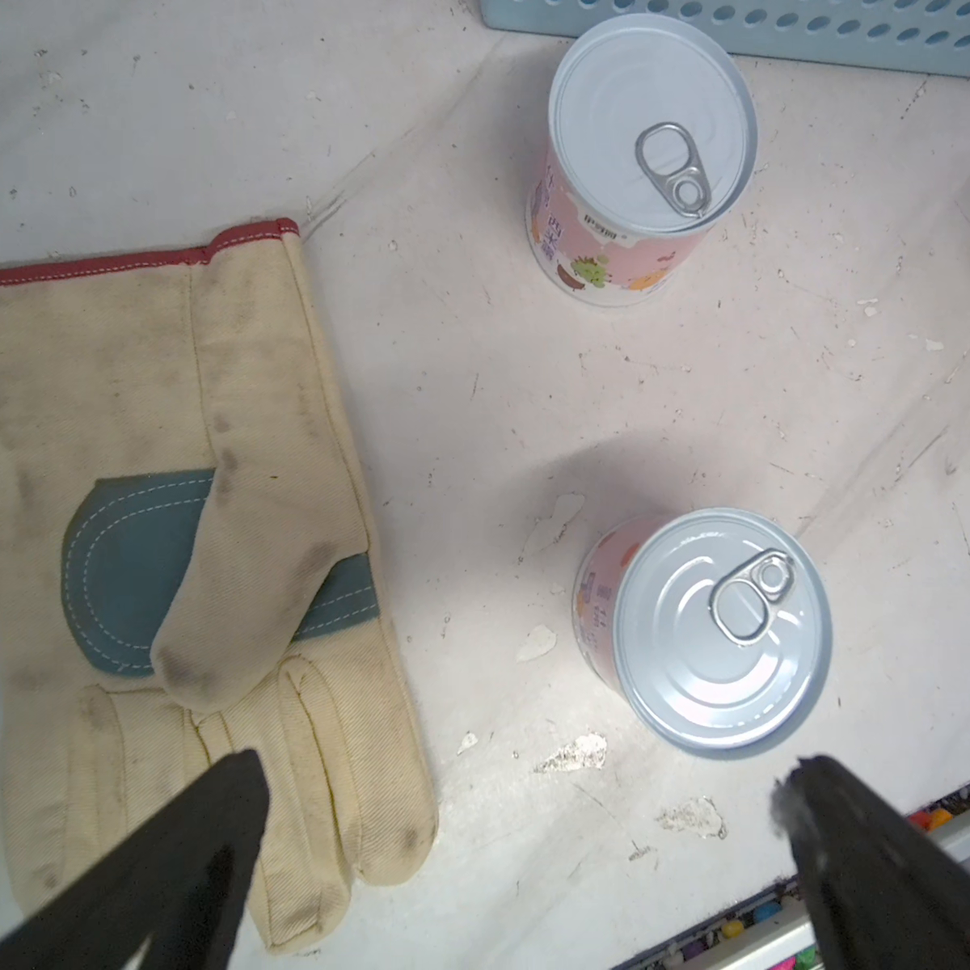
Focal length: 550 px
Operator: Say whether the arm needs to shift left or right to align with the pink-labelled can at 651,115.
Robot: Pretty sure it's right.
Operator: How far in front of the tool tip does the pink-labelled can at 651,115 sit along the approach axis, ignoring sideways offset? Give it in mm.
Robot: Still 160 millimetres.
